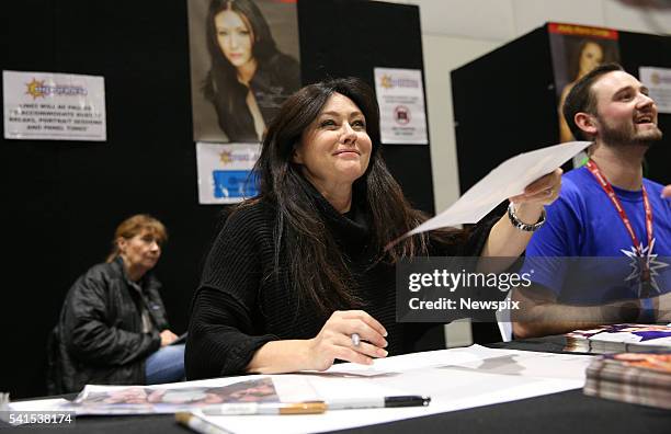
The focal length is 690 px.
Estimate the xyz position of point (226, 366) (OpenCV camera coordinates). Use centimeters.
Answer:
(-20, 28, 129)

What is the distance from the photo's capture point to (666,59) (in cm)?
473

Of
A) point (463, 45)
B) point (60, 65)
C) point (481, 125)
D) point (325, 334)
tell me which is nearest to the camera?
point (325, 334)

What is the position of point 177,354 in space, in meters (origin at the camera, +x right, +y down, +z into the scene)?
(-0.78, 0.67, 3.40)

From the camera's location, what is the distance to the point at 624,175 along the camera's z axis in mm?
2367

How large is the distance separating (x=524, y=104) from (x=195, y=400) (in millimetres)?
3927

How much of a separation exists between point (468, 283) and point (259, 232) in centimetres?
52

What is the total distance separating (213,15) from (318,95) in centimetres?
212

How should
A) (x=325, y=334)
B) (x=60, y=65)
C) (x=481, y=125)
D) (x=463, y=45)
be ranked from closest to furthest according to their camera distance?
(x=325, y=334), (x=60, y=65), (x=481, y=125), (x=463, y=45)

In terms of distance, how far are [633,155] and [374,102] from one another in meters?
1.01

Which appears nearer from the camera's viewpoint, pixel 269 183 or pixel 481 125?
pixel 269 183

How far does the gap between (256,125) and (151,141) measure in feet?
1.85

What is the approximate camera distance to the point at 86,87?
11.2ft

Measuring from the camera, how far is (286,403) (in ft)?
2.63

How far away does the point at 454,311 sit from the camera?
129 cm

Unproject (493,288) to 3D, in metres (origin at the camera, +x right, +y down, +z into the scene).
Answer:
(0.31, 0.14, 1.37)

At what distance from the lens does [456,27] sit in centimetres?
599

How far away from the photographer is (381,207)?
1.82m

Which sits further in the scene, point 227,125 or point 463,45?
point 463,45

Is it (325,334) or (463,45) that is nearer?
(325,334)

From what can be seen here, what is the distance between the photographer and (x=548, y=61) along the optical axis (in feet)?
13.9

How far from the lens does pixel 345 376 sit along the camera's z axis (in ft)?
3.54

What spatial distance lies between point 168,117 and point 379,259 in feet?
7.27
